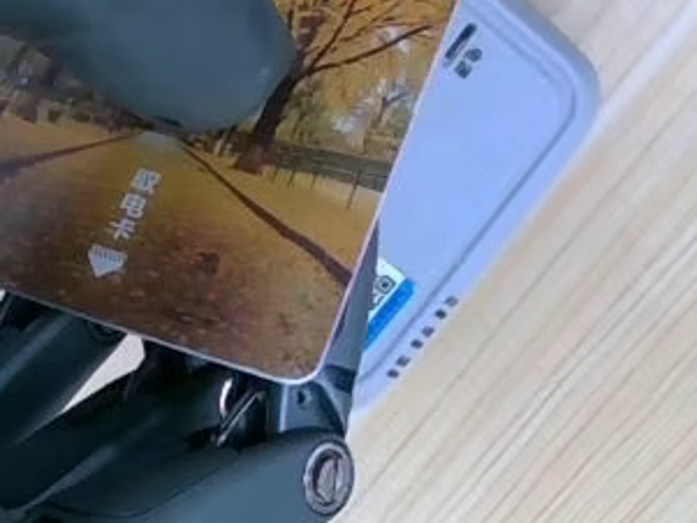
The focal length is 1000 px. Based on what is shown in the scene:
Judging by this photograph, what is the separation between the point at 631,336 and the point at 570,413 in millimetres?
23

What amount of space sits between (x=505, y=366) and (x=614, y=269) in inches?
1.31

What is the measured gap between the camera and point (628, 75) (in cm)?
22.3

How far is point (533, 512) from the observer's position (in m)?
0.248

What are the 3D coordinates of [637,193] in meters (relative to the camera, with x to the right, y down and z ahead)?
(0.064, -0.016, 0.231)

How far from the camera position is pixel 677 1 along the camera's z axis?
0.221 m

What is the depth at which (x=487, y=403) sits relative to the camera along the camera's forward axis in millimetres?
238

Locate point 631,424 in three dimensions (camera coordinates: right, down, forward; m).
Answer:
(0.067, 0.039, 0.247)

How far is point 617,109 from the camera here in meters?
0.225

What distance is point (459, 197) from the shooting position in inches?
7.46

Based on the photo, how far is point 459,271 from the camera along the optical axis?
19.4 cm

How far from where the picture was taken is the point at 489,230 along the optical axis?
0.636 feet

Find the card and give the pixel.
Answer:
[225, 214]
